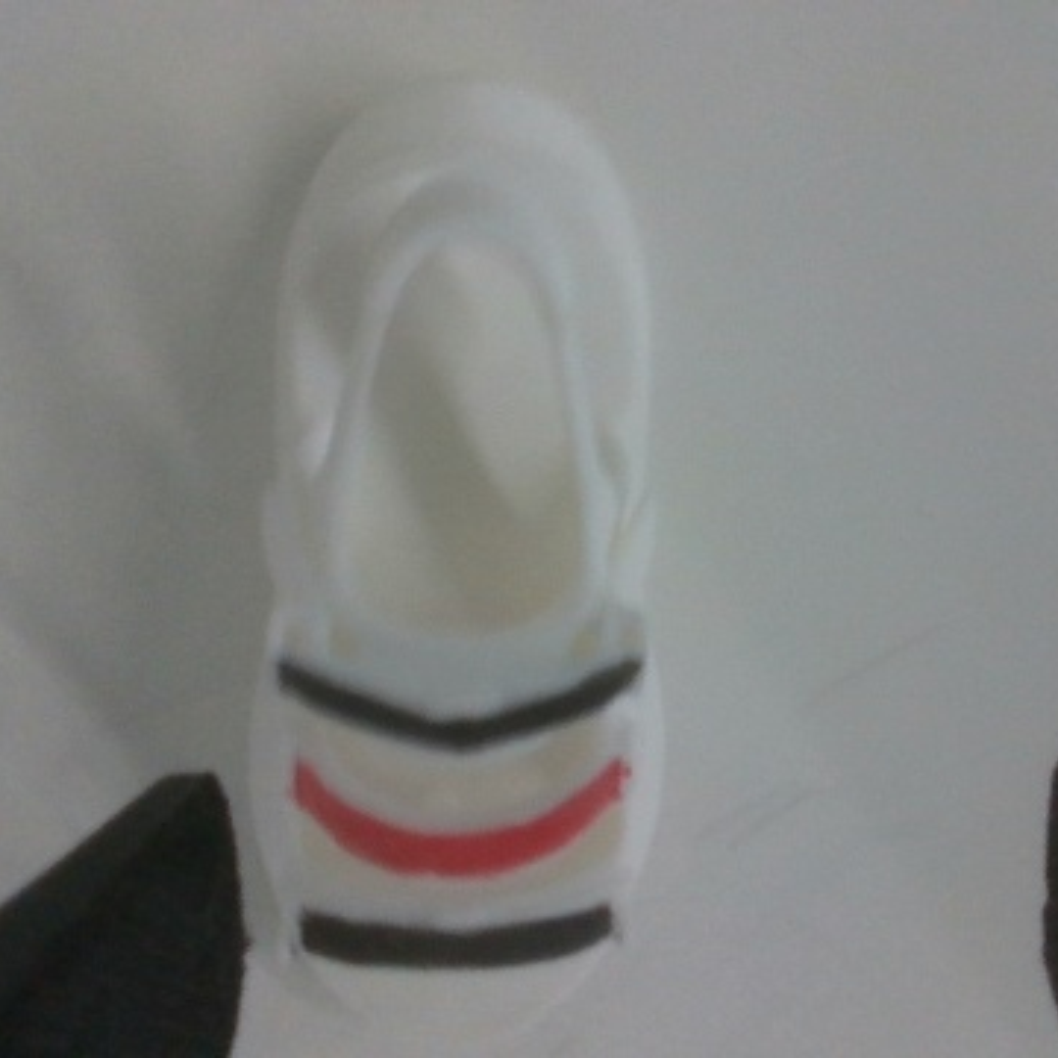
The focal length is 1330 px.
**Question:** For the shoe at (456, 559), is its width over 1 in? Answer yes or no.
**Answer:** yes

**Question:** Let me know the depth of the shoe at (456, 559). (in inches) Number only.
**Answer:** 7.2

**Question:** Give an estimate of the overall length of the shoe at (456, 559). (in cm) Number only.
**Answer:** 11.4

